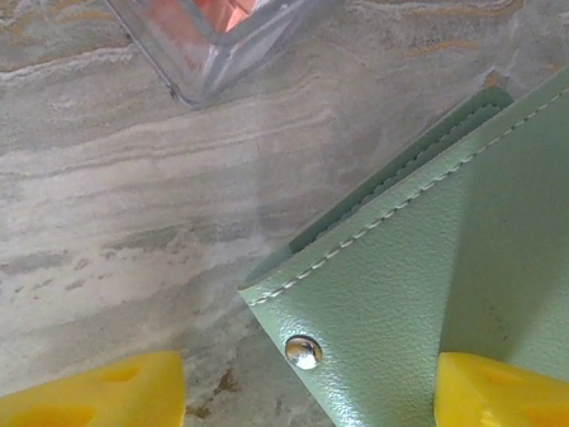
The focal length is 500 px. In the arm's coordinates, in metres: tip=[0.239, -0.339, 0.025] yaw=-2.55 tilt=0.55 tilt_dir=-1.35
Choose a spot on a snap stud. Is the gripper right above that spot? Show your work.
Snap stud: pixel (299, 352)
Going straight down, the gripper lands at: (308, 379)
Gap right in the image ≈ -0.003 m
Gap up in the image ≈ 0.006 m
Image right, in the arm's axes = (cos(yaw), sin(yaw)) = (cos(-2.55), sin(-2.55)) = (-0.830, -0.558)
Image up, in the arm's axes = (-sin(yaw), cos(yaw)) = (0.558, -0.830)
Move = gap right * image right + gap up * image up = -0.003 * (-0.830, -0.558) + 0.006 * (0.558, -0.830) = (0.006, -0.003) m
New position = tip + move = (0.239, -0.339) + (0.006, -0.003) = (0.245, -0.342) m
Length of the move = sqrt(0.006^2 + (-0.003)^2) = 0.007 m
Lined up (within 0.02 m)? 0.007 < 0.02, so yes
